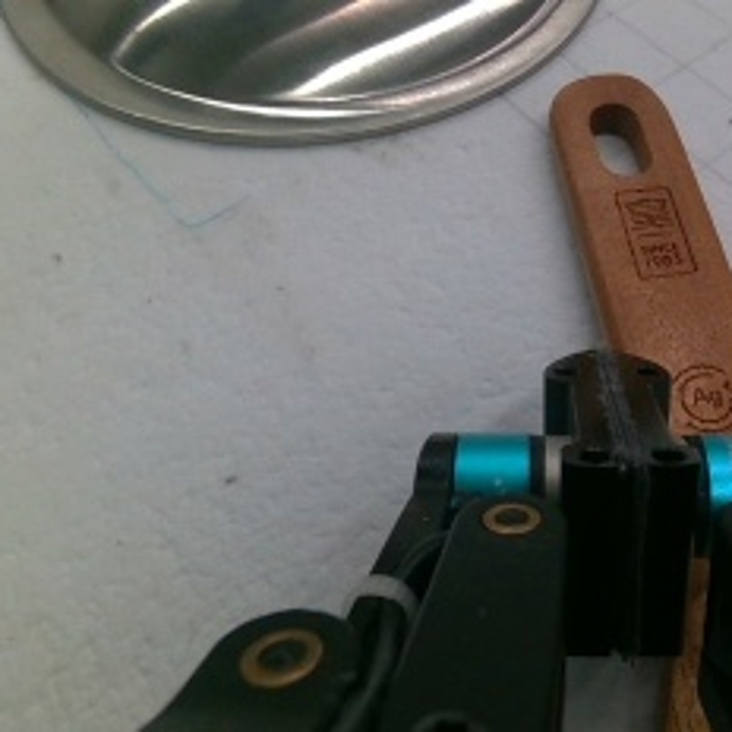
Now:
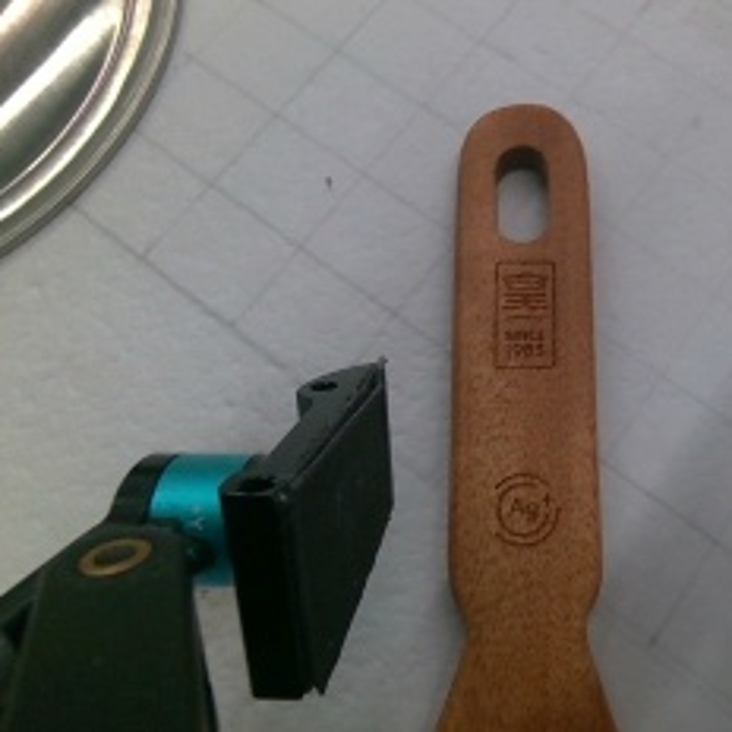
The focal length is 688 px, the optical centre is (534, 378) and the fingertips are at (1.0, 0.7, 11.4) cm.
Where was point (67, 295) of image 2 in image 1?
[490, 159]
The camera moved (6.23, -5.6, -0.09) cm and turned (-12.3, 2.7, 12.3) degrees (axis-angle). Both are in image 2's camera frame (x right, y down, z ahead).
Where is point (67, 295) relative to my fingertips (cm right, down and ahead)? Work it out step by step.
Match in image 1: (490, 159)
Lens distortion: small
Without the rotation = (490, 159) rotated by (12.3, -2.7, -12.3) degrees = (384, 1)
Parallax in x = 384 - 67 = 317 px
Pixels from centre = 384 - 534 = -150 px
Depth = (focal length * move right - pixels from centre * move ahead) / parallax = (688 * 6.23 - (-150) * (-0.09)) / 317 = (4286.24 - 13.5) / 317 = 4272.74 / 317 = 13.5 cm
Right of the camera ~ -9.3 cm
Down from the camera ~ -1.7 cm
From the fingertips = (right, down, depth) - fingertips = (-9.3, -1.7, 13.5) - (1.0, 0.7, 11.4) = (-10.3, -2.4, 2.1) cm
Between the fingers? no
